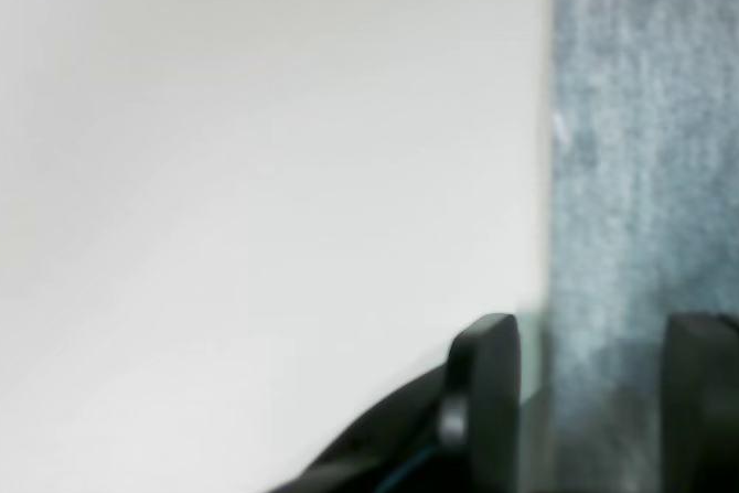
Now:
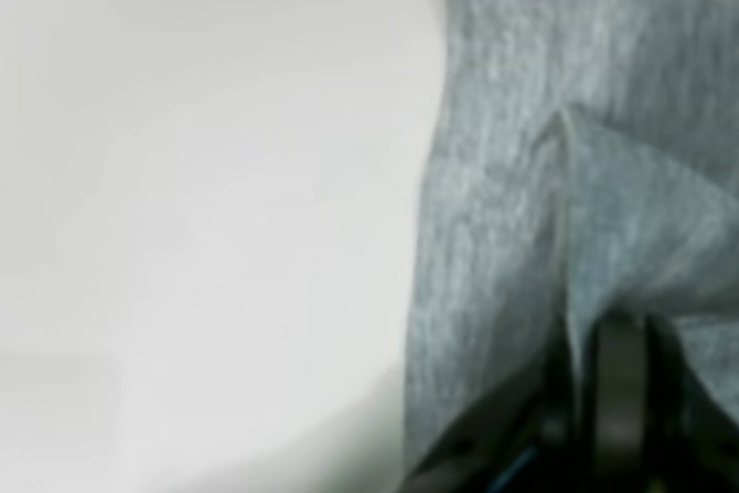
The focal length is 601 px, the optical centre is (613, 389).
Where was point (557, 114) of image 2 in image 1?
moved
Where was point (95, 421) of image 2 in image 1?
out of view
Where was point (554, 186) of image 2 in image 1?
moved
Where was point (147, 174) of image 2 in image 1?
out of view
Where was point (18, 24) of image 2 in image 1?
out of view
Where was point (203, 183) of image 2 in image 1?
out of view
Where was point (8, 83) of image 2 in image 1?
out of view
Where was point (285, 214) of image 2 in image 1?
out of view
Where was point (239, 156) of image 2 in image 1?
out of view
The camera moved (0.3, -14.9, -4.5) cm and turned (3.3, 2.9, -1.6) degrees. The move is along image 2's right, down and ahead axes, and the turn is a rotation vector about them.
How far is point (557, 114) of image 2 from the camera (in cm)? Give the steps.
In image 1: it moved, so can't triangulate
Depth ≈ 11.4 cm
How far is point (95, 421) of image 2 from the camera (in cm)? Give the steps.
In image 1: out of view, so can't triangulate
Depth ≈ 10.4 cm
